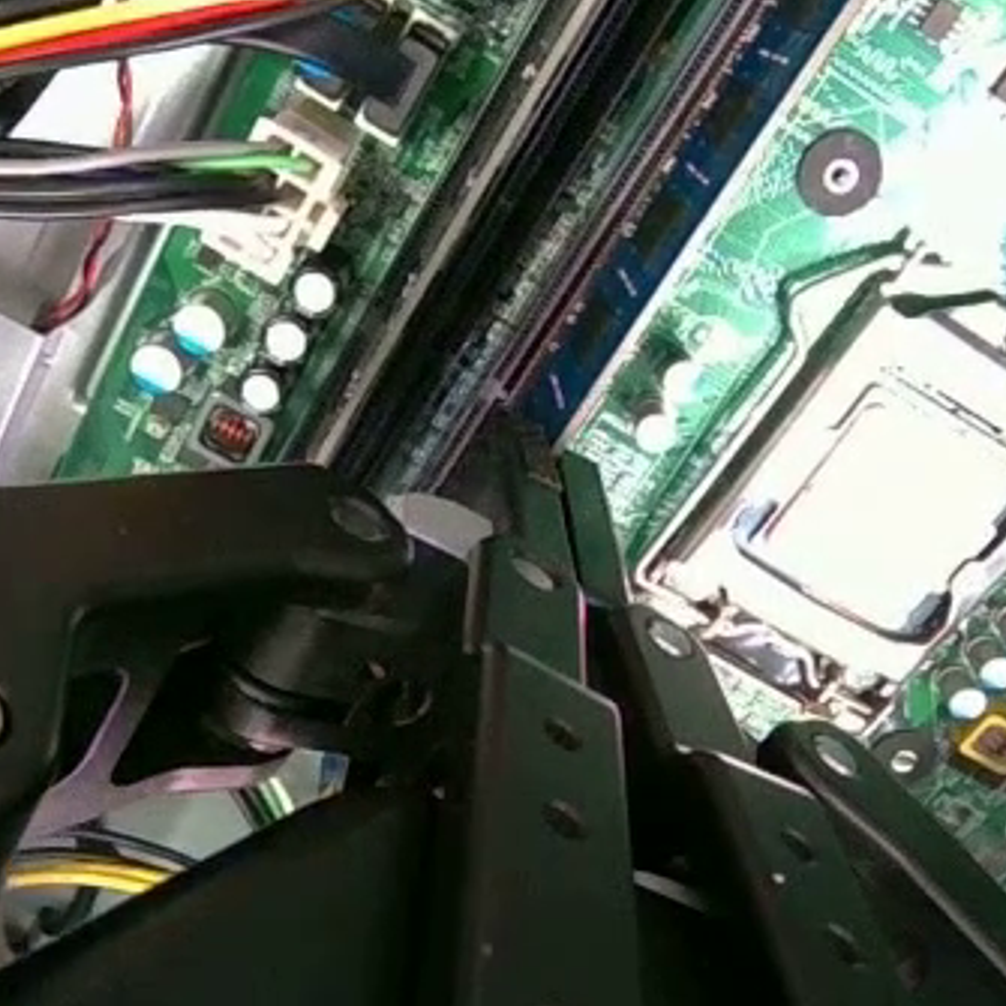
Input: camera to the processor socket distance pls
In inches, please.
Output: 7.3 inches
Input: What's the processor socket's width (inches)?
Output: 2.4 inches
